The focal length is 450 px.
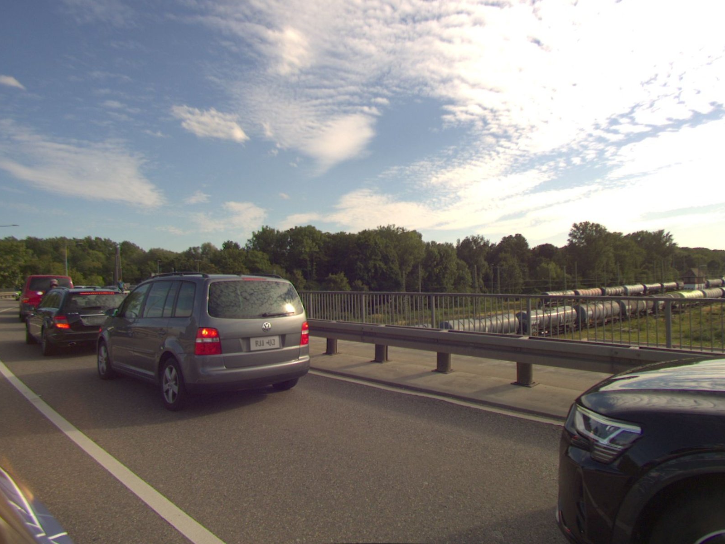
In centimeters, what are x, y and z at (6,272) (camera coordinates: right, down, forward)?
(-5704, 6, 7473)

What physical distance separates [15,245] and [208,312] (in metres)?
95.3

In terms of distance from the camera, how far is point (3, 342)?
41.3 feet

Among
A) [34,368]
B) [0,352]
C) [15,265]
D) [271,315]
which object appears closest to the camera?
[271,315]

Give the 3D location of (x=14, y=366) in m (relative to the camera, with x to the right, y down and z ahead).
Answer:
(-6.46, 1.71, 8.67)

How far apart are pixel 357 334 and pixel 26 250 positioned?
305 ft

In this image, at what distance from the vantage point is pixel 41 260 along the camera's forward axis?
81837 millimetres

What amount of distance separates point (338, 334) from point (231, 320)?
315 centimetres

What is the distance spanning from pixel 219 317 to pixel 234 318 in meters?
0.20

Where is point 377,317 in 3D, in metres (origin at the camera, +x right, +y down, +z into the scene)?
(0.38, 1.11, 11.52)

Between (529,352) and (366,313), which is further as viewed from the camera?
(529,352)

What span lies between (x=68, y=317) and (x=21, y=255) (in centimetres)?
8647

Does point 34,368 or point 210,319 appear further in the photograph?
point 34,368

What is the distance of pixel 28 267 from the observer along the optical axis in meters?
77.4

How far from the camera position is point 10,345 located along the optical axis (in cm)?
1182

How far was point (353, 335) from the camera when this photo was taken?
7854 millimetres

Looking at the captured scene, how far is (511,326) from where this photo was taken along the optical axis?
9040 millimetres

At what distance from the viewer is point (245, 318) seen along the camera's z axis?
5378mm

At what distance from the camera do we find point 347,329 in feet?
26.4

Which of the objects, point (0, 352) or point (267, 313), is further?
point (0, 352)

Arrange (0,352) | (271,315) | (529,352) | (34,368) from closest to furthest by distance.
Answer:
(271,315) → (34,368) → (0,352) → (529,352)

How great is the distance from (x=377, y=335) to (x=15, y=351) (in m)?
9.11

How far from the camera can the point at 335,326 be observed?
26.8 feet
